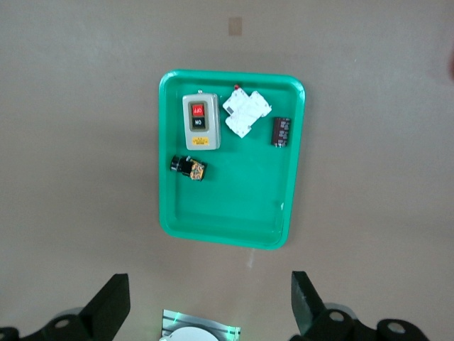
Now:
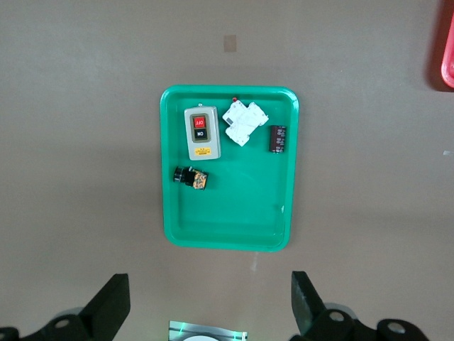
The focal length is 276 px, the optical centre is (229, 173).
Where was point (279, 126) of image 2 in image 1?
[283, 118]
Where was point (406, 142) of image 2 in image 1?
[423, 142]
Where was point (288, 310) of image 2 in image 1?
[283, 310]
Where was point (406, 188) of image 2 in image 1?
[419, 192]
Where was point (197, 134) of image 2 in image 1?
[195, 123]
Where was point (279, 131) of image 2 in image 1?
[283, 123]
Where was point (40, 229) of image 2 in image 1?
[41, 210]
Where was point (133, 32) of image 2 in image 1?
[134, 11]
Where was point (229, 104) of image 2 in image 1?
[231, 91]
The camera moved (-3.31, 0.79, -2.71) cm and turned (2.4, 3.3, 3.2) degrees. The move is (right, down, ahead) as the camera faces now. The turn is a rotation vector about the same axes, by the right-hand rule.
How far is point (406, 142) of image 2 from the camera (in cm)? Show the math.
Match in image 1: (423, 142)
Lens distortion: small
Without the rotation = (423, 142) rotated by (-2.4, -3.3, -3.2) degrees = (398, 145)
Shift in x = 398 - 406 = -8 px, too small to triangulate
Depth by eye ≈ 53.1 cm
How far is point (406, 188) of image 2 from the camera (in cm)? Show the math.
Match in image 1: (419, 192)
Lens distortion: small
Without the rotation = (419, 192) rotated by (-2.4, -3.3, -3.2) degrees = (398, 193)
Shift in x = 398 - 406 = -8 px, too small to triangulate
Depth by eye ≈ 55.2 cm
